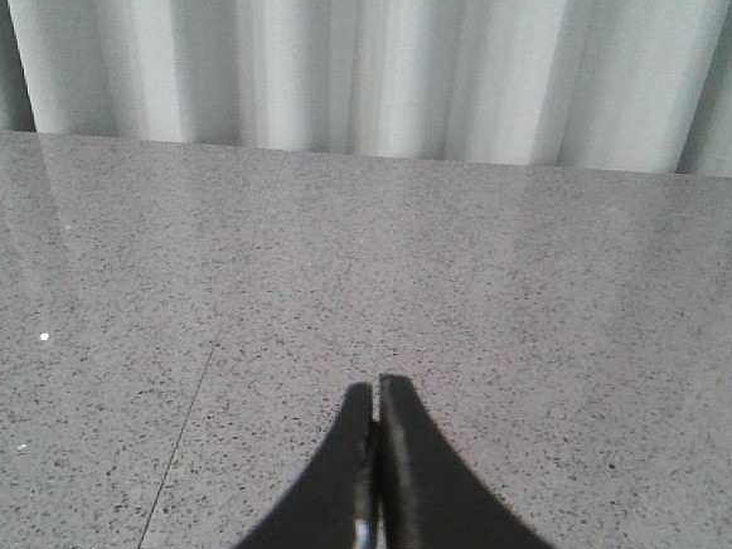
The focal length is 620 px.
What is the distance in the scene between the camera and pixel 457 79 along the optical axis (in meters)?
0.685

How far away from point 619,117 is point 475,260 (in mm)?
300

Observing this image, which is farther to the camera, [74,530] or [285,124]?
[285,124]

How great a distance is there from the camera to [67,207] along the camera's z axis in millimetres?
557

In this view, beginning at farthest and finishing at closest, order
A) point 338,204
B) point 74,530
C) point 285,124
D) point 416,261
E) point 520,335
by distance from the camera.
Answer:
point 285,124 → point 338,204 → point 416,261 → point 520,335 → point 74,530

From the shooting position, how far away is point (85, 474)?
32.2 cm

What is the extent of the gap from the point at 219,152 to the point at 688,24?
49.9 cm

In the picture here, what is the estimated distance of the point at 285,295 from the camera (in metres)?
0.462

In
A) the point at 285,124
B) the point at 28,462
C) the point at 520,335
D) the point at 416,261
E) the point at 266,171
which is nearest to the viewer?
the point at 28,462

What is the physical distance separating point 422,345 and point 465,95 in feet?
1.235

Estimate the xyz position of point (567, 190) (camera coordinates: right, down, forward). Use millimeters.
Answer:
(211, -88, 649)

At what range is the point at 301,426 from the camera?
35.7cm

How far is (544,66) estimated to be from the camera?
2.098ft

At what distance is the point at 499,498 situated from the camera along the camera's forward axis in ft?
1.067

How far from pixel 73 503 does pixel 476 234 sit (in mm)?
377

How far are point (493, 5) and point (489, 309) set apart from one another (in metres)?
0.348

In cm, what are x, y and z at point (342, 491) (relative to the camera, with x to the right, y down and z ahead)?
(-0.3, 2.7, 7.8)

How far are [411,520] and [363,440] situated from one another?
0.020 meters

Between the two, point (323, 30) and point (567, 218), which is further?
point (323, 30)

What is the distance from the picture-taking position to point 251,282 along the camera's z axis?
473 mm

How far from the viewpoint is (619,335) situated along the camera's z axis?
1.463ft

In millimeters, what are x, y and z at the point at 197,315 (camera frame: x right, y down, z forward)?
(-118, 28, 435)
